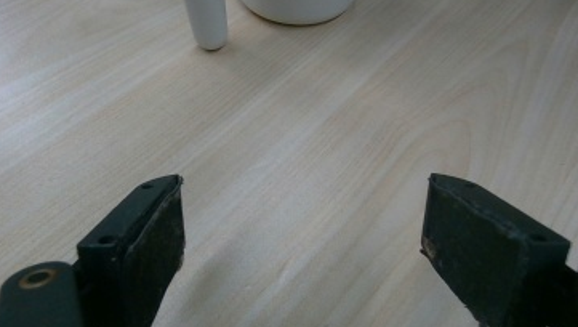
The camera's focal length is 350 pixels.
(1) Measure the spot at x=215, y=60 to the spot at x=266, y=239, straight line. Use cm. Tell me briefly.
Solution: They're about 10.1 cm apart.
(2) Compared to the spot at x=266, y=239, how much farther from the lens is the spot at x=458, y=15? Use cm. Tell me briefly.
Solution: 8.4 cm.
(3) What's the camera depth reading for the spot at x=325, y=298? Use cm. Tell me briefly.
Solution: Roughly 11.6 cm.
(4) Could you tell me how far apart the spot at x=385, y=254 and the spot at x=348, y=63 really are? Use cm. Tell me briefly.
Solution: Looks like 10.1 cm.
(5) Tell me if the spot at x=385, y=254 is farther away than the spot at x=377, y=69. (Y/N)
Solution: N
